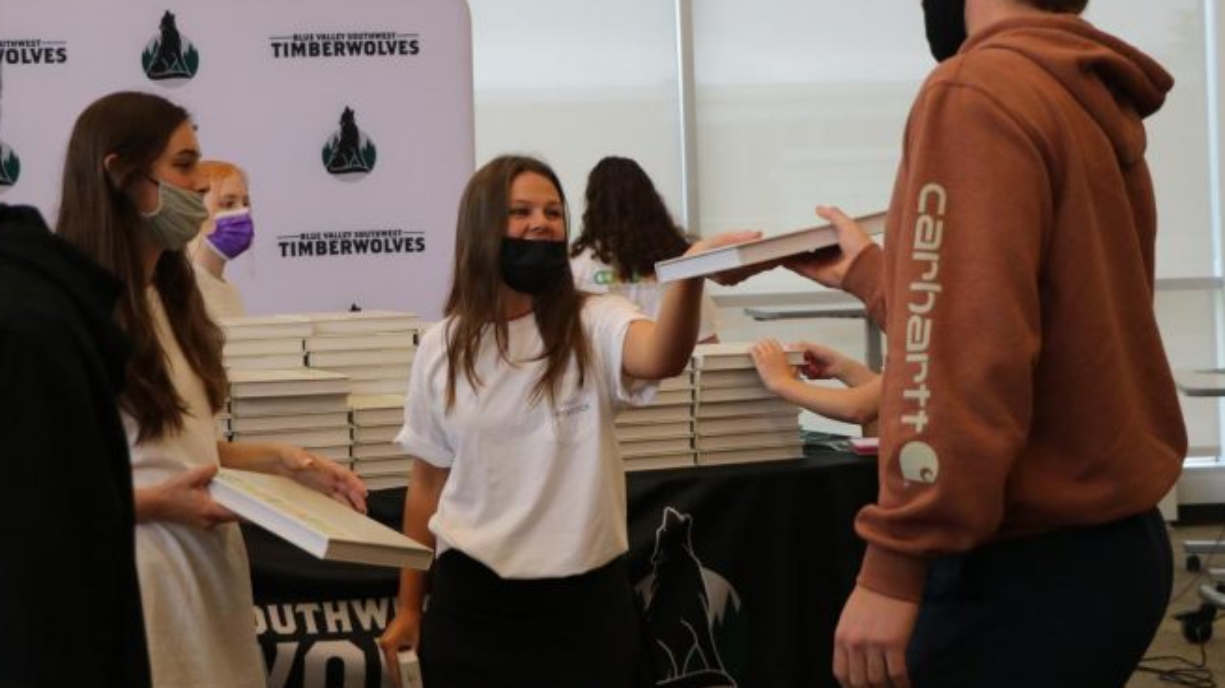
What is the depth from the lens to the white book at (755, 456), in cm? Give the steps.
Edge pixels: (695, 458), (802, 451)
Real size parallel to the image plane ≈ 24.3 cm
Apparent size = √((802 - 695)² + (458 - 451)²) = 107 px
Focal length ≈ 1610 px
Depth = focal length · real size / apparent size = 1610 · 24.3 / 107 = 365.6 cm
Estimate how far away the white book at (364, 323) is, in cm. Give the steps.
Edge pixels: (310, 323), (420, 322)
Real size parallel to the image plane ≈ 25.4 cm
Apparent size = √((420 - 310)² + (323 - 322)²) = 110 px
Depth = focal length · real size / apparent size = 1610 · 25.4 / 110 = 371.8 cm
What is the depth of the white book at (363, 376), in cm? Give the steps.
Edge pixels: (327, 367), (410, 364)
Real size parallel to the image plane ≈ 18.9 cm
Apparent size = √((410 - 327)² + (367 - 364)²) = 83 px
Depth = focal length · real size / apparent size = 1610 · 18.9 / 83 = 366.6 cm
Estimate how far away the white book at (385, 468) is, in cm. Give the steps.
Edge pixels: (353, 466), (410, 467)
Real size parallel to the image plane ≈ 12.4 cm
Apparent size = √((410 - 353)² + (467 - 466)²) = 57 px
Depth = focal length · real size / apparent size = 1610 · 12.4 / 57 = 350.2 cm
